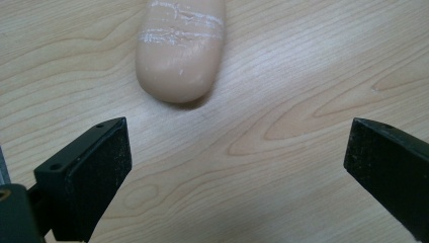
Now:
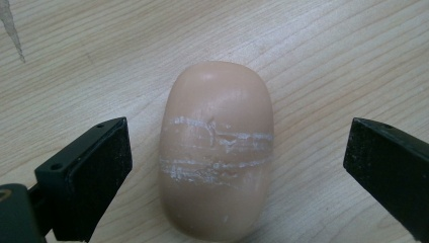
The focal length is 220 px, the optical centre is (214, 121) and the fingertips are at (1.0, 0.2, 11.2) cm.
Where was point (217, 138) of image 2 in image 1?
[180, 14]
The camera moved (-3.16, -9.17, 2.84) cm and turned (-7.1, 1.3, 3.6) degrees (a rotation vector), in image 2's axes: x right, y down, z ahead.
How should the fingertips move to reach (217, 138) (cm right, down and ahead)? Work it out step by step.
Same point in image 1: (180, 14)
Lens distortion: small
With the camera's turn undone = (180, 14) rotated by (7.1, -1.3, -3.6) degrees = (164, -20)
Disparity in y = -20 - 138 = -158 px
Pixels from centre = -20 - 121 = -141 px
Depth = (focal length * move down - pixels from centre * move ahead) / disparity = (220 * (-9.17) - (-141) * 2.84) / (-158) = (-2017.4 - (-400.44)) / (-158) = -1616.96 / (-158) = 10.2 cm
Right of the camera = (x - centre x) * depth / focal length = (217 - 214) * 10.2 / 220 = 0.1 cm
Down from the camera = (y - centre y) * depth / focal length = (138 - 121) * 10.2 / 220 = 0.8 cm
Offset = (right, down, depth) - fingertips = (0.1, 0.8, 10.2) - (1.0, 0.2, 11.2) = (-0.9, 0.6, -1.0) cm
Between the fingers? yes
